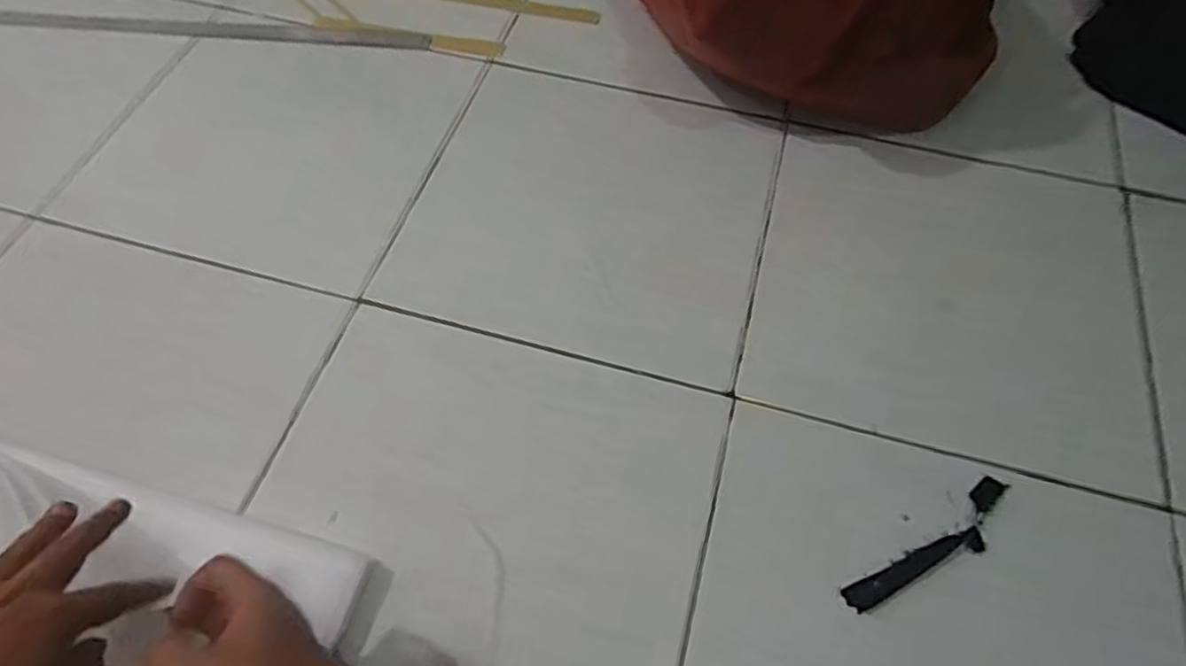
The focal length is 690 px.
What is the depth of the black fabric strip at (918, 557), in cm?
59.8
